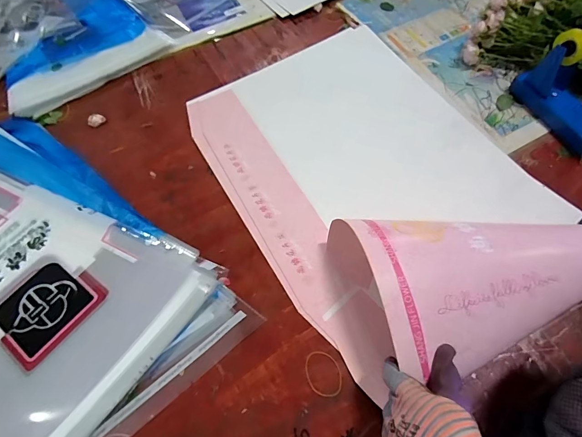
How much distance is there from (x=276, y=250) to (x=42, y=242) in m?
0.370

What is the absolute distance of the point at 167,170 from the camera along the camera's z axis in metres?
0.670

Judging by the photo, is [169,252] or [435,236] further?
[169,252]

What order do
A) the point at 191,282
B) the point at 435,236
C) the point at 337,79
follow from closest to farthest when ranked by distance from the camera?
the point at 435,236 → the point at 191,282 → the point at 337,79

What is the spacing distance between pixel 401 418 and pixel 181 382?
30.1cm

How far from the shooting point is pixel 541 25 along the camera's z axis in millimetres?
616

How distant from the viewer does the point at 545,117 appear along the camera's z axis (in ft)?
1.951

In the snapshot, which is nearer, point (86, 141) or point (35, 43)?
point (86, 141)

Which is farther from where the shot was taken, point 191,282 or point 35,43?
point 35,43

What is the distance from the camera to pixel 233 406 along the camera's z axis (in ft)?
1.498

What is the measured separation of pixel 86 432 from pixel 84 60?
746mm

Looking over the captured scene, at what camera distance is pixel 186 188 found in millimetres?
641

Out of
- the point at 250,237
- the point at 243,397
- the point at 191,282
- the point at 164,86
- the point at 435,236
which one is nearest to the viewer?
the point at 435,236

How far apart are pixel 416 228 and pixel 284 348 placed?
9.78 inches

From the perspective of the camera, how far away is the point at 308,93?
686mm

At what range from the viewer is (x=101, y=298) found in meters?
0.525

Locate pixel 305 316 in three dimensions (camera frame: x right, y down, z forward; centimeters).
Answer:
(2.3, 14.3, 49.5)

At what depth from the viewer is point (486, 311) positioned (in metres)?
0.379

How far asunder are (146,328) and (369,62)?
646mm

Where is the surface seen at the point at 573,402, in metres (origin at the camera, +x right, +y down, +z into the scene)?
(0.338, 0.221, 0.371)

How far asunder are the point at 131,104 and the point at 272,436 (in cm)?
68.9

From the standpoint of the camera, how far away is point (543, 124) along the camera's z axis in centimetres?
59.7

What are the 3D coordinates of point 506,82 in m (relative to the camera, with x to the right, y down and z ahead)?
(0.447, -0.282, 0.658)
